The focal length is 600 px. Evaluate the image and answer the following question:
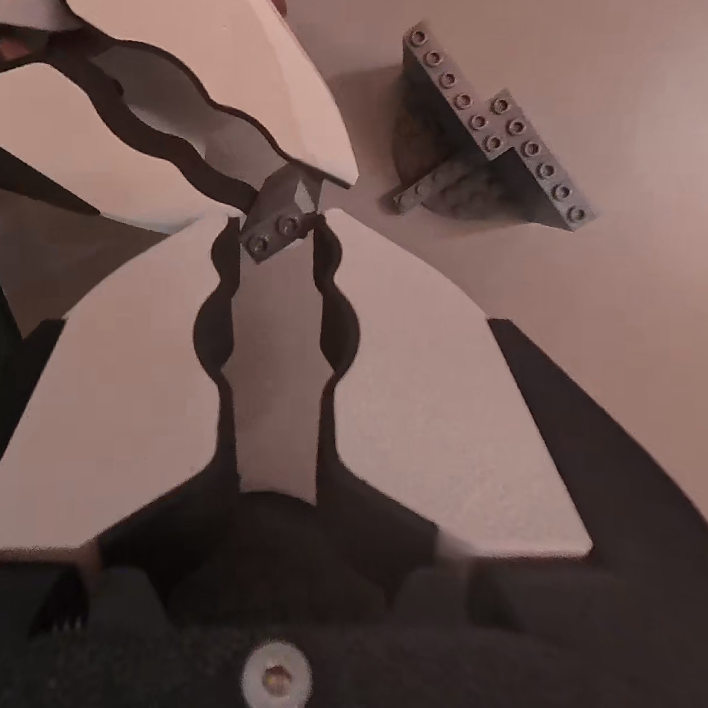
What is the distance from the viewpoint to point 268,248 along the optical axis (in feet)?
0.418

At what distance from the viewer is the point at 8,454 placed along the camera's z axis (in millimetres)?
71

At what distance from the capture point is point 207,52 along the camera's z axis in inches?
4.89

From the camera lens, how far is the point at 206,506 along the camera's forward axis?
7.3cm

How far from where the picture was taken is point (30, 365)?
82mm

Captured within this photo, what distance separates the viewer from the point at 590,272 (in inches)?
9.95

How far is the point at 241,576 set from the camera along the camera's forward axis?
0.926ft
